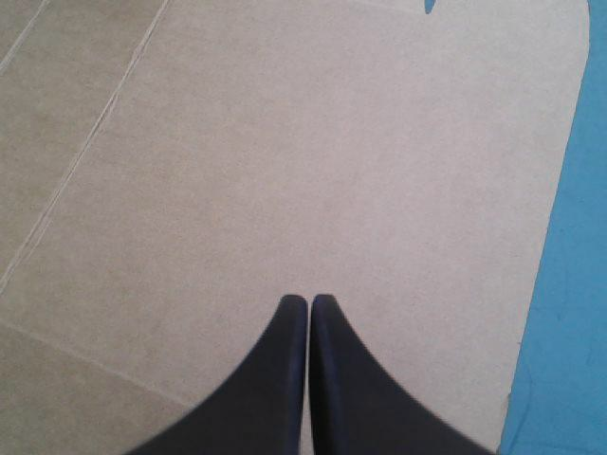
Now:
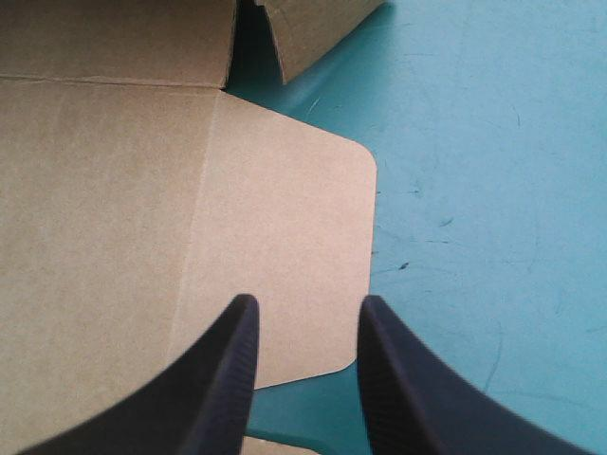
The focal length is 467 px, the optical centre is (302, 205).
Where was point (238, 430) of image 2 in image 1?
on the gripper
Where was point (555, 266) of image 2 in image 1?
[585, 314]
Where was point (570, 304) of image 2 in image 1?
[601, 353]
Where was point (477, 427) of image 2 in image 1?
on the gripper
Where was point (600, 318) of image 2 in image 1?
out of view
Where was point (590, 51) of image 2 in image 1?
out of view
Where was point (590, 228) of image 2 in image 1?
out of view
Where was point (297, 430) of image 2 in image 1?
out of view
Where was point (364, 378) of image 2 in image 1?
on the gripper
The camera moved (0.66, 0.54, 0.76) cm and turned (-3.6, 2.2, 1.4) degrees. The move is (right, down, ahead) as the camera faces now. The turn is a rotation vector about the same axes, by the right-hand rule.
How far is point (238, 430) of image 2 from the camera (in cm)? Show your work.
In image 1: it moves with the camera, so can't triangulate
Depth ≈ 9.8 cm
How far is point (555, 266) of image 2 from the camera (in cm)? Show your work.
In image 1: (585, 314)
Lens distortion: small
Without the rotation = (585, 314) rotated by (3.6, -2.2, -1.4) degrees = (560, 275)
Shift in y = 275 − 266 = 9 px, too small to triangulate
Depth ≈ 24.0 cm
